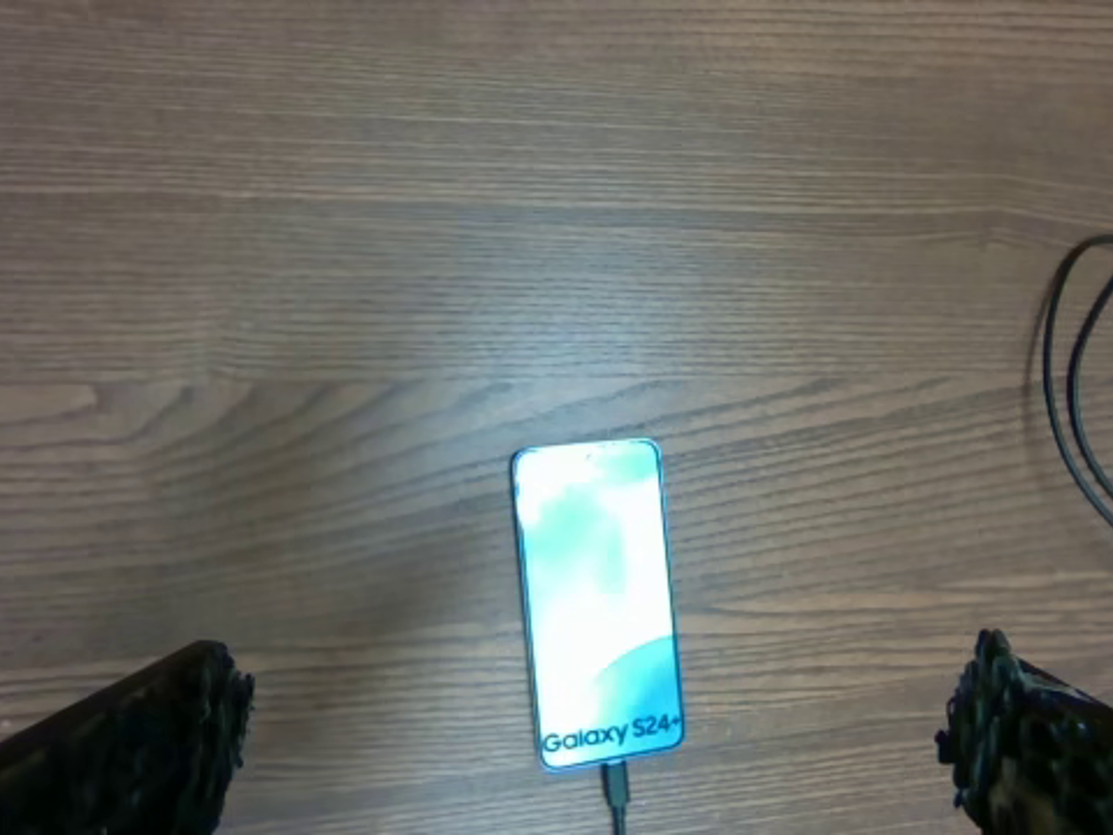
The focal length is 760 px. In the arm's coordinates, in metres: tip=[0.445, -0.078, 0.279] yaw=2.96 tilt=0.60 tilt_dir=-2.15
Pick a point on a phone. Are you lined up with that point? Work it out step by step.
Phone: at (590, 485)
Where the gripper would land if lowered vertically: (458, 535)
Gap right in the picture ≈ 0.064 m
Gap up in the picture ≈ 0.025 m
Picture right, in the arm's axes = (cos(yaw), sin(yaw)) = (cos(2.96), sin(2.96)) = (-0.984, 0.181)
Picture up, in the arm's axes = (-sin(yaw), cos(yaw)) = (-0.181, -0.984)
Move = gap right · picture right + gap up · picture up = 0.064 · (-0.984, 0.181) + 0.025 · (-0.181, -0.984) = (-0.068, -0.013) m
Target = tip + move = (0.445, -0.078) + (-0.068, -0.013) = (0.377, -0.091) m
Distance to move = √((-0.068)² + (-0.013)²) = 0.069 m
Lined up (within 0.02 m)? 0.069 ≥ 0.02, so no
